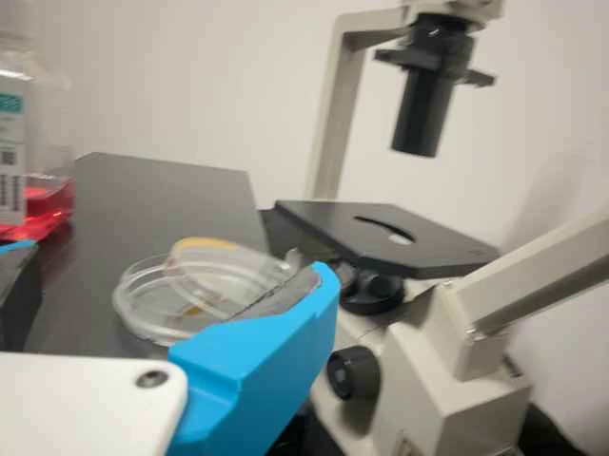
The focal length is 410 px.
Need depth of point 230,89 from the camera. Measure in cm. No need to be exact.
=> 88 cm.
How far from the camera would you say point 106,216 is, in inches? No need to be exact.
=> 15 in.
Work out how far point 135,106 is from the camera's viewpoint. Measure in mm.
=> 886 mm.
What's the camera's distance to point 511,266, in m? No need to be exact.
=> 0.29 m.
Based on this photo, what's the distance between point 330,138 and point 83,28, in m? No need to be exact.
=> 0.65 m.
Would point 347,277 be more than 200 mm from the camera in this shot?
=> Yes.
